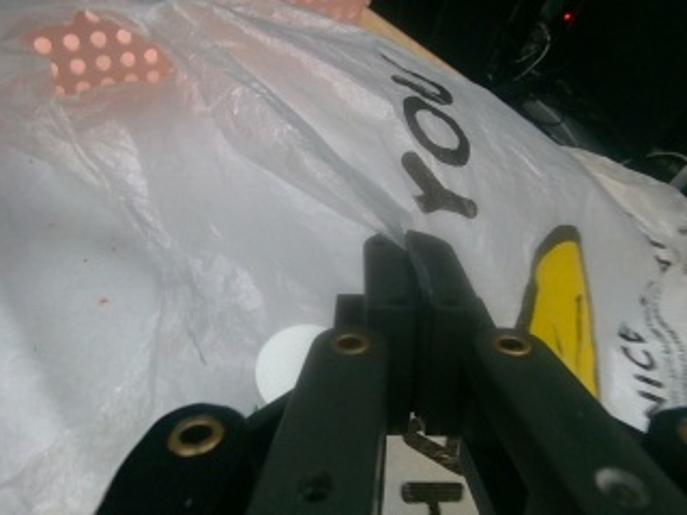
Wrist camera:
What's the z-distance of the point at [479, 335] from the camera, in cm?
7.3 centimeters
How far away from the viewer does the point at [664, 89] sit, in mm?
1398 millimeters
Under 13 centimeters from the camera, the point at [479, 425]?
Yep
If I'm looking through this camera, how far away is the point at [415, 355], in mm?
84 millimeters
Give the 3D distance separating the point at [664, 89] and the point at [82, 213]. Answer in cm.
168.9 centimeters
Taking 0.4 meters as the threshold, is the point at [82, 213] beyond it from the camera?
Nope
